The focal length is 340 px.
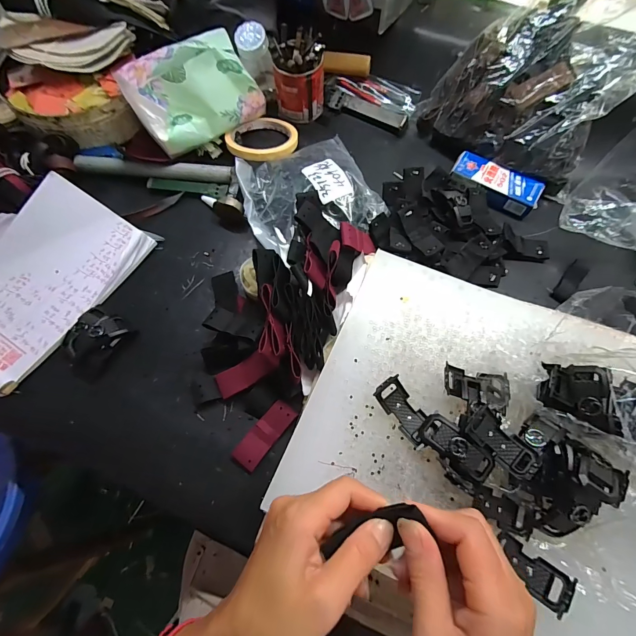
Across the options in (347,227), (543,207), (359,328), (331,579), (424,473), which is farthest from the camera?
(543,207)

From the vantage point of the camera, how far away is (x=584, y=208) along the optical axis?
39.7 centimetres

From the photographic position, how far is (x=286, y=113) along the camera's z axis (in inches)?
18.54

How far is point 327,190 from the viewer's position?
381 millimetres

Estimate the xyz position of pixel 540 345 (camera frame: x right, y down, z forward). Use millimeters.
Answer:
(204, 26, 313)

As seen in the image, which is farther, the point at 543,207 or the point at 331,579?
the point at 543,207

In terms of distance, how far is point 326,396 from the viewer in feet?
0.976

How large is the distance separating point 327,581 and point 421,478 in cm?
12.1

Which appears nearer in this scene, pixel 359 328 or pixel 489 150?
pixel 359 328

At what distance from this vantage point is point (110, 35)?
0.429m

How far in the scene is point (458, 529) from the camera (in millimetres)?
191

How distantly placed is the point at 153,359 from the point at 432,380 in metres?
0.280

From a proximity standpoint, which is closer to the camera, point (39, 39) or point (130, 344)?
point (130, 344)

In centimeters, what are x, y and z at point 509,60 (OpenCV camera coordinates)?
(21.1, -28.5, 37.8)

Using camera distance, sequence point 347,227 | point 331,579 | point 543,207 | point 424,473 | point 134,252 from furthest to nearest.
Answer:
point 543,207 > point 134,252 > point 347,227 > point 424,473 > point 331,579

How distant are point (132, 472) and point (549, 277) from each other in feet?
1.604

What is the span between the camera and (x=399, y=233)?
0.385m

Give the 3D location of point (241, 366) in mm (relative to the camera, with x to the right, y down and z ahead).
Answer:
(-75, 47, 334)

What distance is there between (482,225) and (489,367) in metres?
0.175

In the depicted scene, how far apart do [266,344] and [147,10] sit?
451 millimetres

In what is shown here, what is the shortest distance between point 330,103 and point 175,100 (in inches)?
8.26

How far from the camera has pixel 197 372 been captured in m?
0.344

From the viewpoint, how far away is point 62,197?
1.244ft
